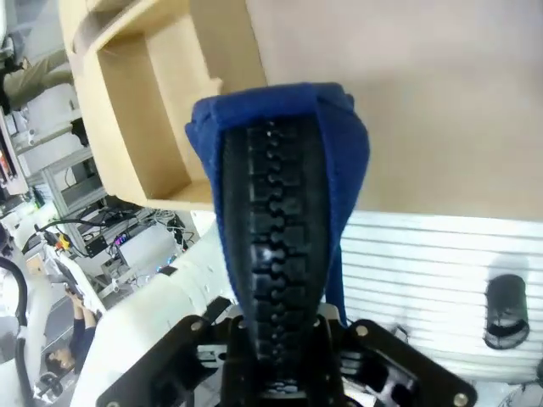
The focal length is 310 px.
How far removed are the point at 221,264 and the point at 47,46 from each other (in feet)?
10.350

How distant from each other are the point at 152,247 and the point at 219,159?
2.292m

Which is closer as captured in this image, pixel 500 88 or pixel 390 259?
pixel 500 88

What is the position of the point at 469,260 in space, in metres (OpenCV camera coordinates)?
(0.320, 0.082, 0.420)

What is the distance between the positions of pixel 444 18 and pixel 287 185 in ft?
0.775

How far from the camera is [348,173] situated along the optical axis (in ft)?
0.297

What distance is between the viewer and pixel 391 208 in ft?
1.011

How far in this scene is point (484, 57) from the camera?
188mm

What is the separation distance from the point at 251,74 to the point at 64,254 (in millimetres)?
2112

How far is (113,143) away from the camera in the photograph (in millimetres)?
396

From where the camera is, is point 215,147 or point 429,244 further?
point 429,244

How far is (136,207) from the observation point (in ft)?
6.919

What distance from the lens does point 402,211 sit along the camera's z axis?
30.3cm

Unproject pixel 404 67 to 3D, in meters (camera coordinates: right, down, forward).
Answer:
(0.117, -0.126, 0.233)

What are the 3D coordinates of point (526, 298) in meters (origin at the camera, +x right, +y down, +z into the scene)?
(0.436, 0.153, 0.377)

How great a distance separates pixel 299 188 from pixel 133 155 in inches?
14.11

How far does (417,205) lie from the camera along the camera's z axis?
0.289 metres

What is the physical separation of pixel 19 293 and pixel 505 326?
860mm

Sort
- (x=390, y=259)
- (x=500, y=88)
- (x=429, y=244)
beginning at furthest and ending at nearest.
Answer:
1. (x=390, y=259)
2. (x=429, y=244)
3. (x=500, y=88)

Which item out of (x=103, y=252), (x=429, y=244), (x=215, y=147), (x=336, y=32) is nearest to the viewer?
(x=215, y=147)

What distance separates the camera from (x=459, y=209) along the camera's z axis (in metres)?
0.265

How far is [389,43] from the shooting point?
0.749ft

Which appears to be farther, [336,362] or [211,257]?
[211,257]
